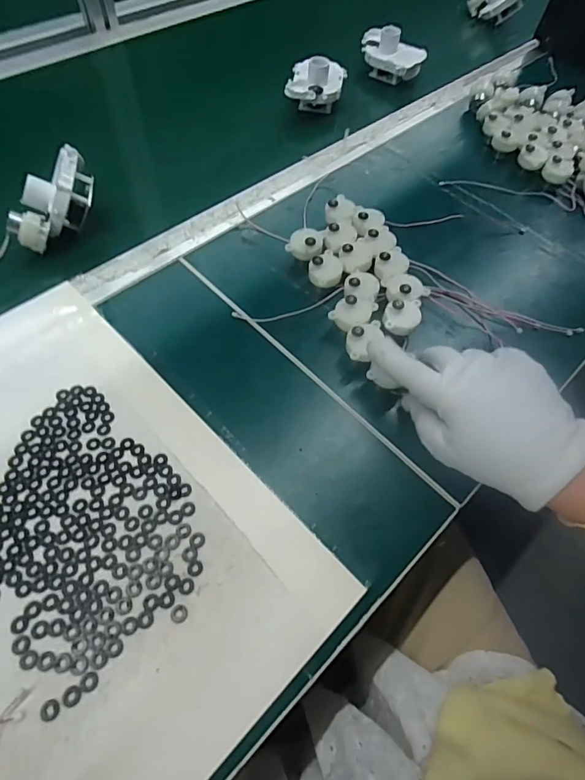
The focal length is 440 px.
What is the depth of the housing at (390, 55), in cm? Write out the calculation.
Opposite edges: (361, 52), (427, 52)
Real size ≈ 9.6 cm
Size in the image = 427 - 361 = 66 px
Distance from the camera = focal length * real size / size in the image = 440 * 9.6 / 66 = 64.0 cm
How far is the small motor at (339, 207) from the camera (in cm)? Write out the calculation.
Opposite edges: (325, 209), (356, 209)
Real size ≈ 3.4 cm
Size in the image = 356 - 325 = 31 px
Distance from the camera = focal length * real size / size in the image = 440 * 3.4 / 31 = 48.3 cm
